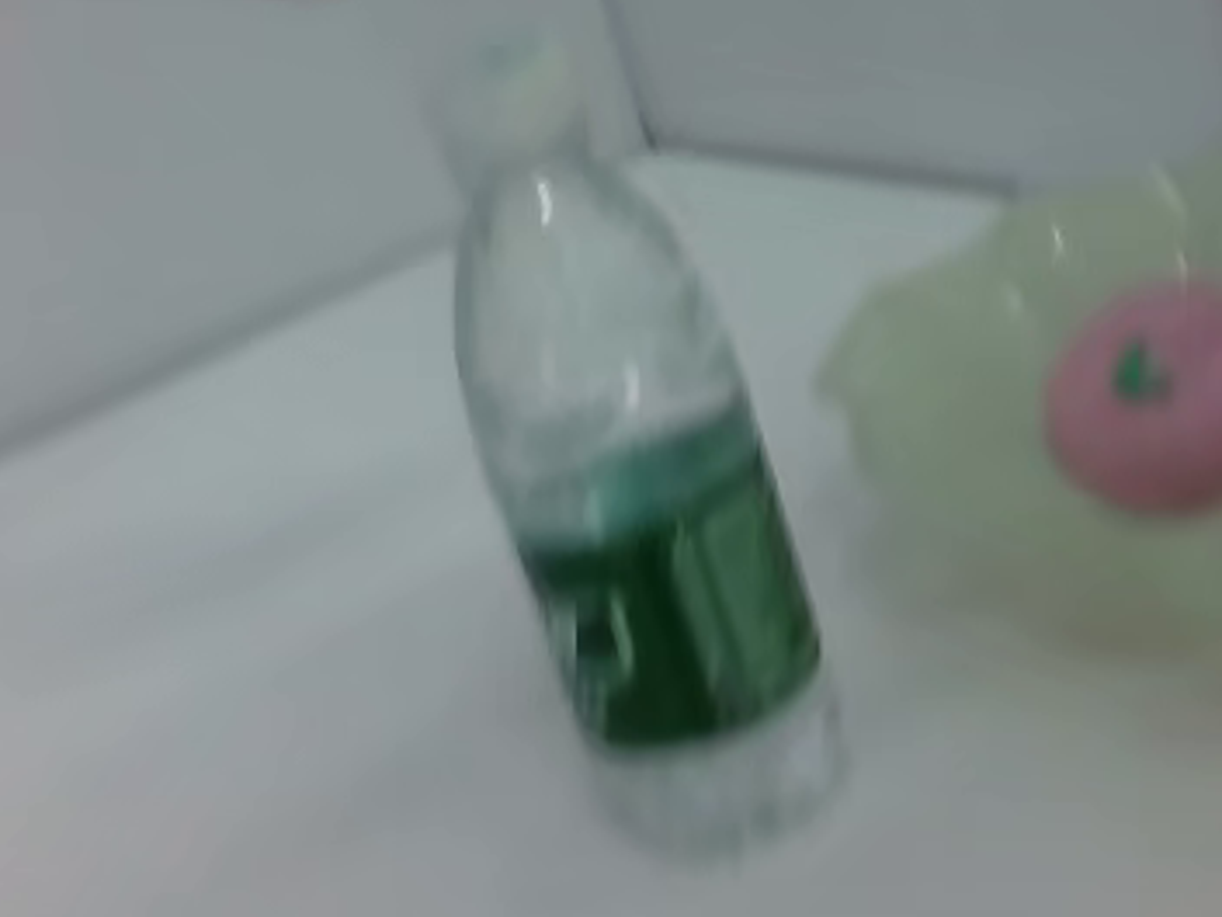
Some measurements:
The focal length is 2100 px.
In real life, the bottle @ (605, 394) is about nineteen centimetres long.
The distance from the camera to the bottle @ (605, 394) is forty-three centimetres.
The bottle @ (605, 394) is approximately six centimetres in width.
